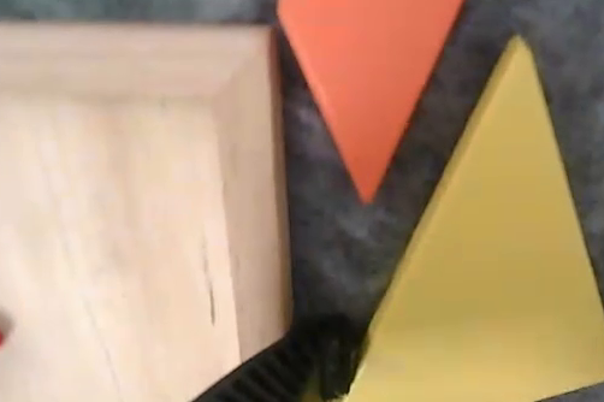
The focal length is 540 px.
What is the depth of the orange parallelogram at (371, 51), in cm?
8.7
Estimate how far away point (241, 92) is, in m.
0.09
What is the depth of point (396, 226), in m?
0.11
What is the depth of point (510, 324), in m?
0.11
